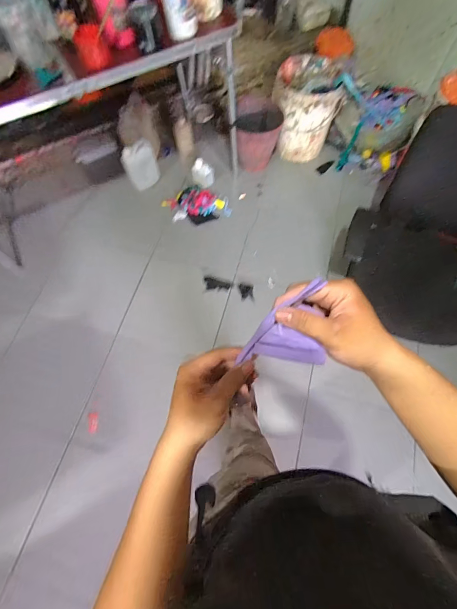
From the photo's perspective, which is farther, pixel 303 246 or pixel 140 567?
pixel 303 246

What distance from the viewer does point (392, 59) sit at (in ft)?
5.168

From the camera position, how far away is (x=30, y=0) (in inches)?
35.09

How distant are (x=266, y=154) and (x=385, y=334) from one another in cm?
145.6

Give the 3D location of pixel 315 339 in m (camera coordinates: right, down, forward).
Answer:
(0.075, 0.030, 0.272)

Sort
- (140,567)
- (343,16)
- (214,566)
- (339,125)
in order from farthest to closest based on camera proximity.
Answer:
1. (343,16)
2. (339,125)
3. (214,566)
4. (140,567)

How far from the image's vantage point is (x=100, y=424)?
1207mm

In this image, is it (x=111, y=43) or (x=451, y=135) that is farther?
(x=451, y=135)

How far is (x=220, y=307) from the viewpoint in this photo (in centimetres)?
137.6

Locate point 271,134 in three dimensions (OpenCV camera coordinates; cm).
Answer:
(20.1, -79.1, 145.4)

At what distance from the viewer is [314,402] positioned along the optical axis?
119.9 centimetres

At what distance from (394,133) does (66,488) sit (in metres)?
1.948

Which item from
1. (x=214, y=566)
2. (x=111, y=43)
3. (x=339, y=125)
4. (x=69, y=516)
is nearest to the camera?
(x=214, y=566)

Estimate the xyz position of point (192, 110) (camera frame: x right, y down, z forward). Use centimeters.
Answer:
(-19.3, -106.0, 171.6)

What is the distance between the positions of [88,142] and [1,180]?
1.423ft

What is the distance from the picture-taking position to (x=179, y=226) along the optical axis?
4.945 feet

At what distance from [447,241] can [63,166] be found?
1.843m

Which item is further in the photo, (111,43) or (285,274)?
(285,274)

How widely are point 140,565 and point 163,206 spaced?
145.0cm

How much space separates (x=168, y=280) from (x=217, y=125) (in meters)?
1.026

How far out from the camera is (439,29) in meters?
1.367

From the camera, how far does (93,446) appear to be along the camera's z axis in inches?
46.77

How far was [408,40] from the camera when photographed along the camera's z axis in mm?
1487
